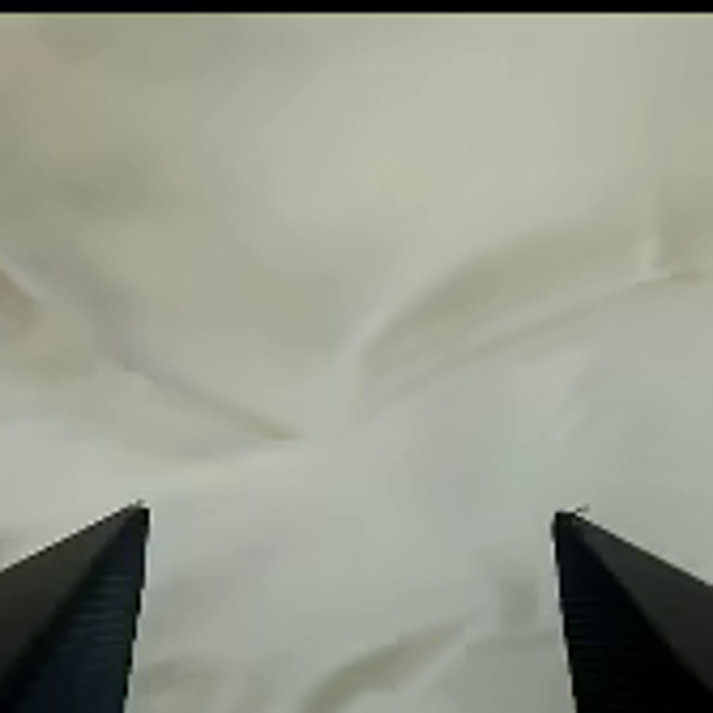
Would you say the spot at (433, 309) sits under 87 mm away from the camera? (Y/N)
N
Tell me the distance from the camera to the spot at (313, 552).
241 mm
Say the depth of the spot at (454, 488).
248 mm
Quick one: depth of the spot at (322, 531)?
238 mm
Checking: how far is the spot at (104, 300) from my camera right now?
181 mm
